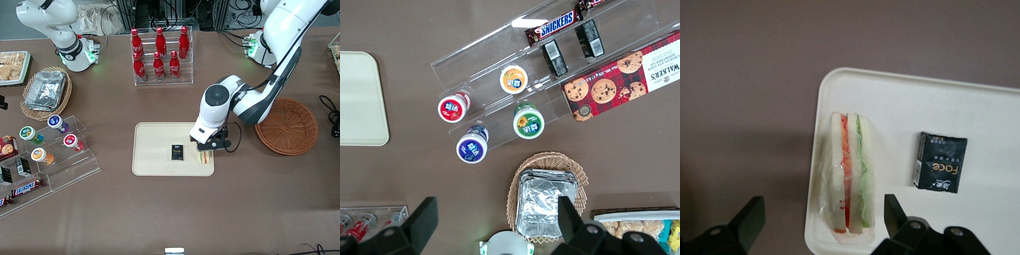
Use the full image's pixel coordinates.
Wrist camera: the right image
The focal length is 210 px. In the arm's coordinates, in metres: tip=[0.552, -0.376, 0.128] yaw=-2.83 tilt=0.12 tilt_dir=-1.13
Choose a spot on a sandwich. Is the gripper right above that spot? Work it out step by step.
Sandwich: at (849, 172)
Going straight down, the gripper lands at: (839, 179)
Gap right in the picture: about 0.010 m
Gap up in the picture: about 0.006 m
Picture right, in the arm's axes = (cos(yaw), sin(yaw)) = (cos(-2.83), sin(-2.83)) = (-0.952, -0.307)
Picture up, in the arm's axes = (-sin(yaw), cos(yaw)) = (0.307, -0.952)
Move = gap right * picture right + gap up * picture up = 0.010 * (-0.952, -0.307) + 0.006 * (0.307, -0.952) = (-0.008, -0.009) m
Goal = tip + move = (0.552, -0.376) + (-0.008, -0.009) = (0.544, -0.385) m
Distance to move = sqrt((-0.008)^2 + (-0.009)^2) = 0.012 m
Lined up (within 0.02 m)? 0.012 < 0.02, so yes
